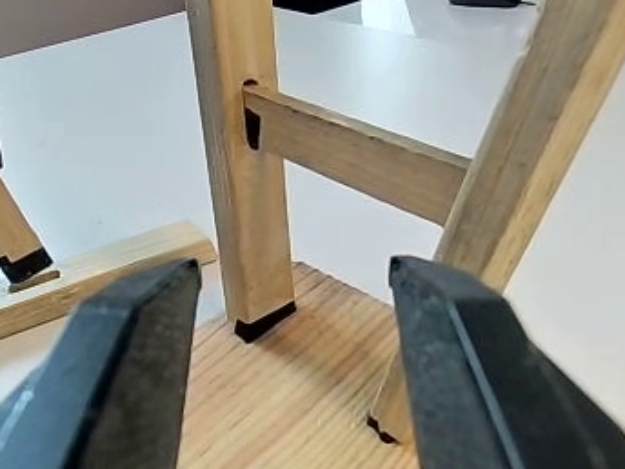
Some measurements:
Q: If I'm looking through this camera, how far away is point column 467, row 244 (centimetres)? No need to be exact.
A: 17 cm
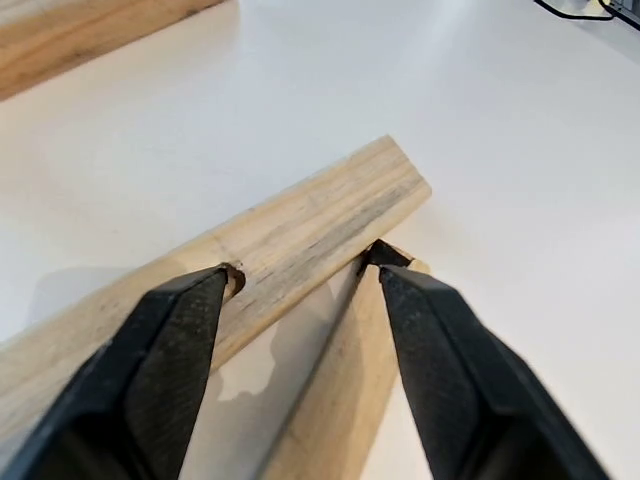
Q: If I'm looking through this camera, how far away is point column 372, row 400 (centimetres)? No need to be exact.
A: 10 cm
